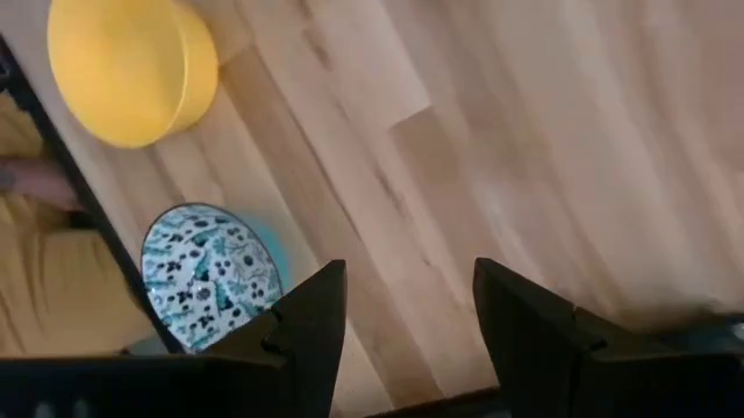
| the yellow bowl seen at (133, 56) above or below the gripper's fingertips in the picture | above |
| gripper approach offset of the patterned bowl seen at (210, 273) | 15.8 cm |
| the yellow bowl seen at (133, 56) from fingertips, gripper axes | 20.6 cm to the left, then 6.6 cm up, then 22.3 cm forward |
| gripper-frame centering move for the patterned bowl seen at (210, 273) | 14.1 cm to the left, then 9.1 cm down |
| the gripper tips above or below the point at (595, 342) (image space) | above |
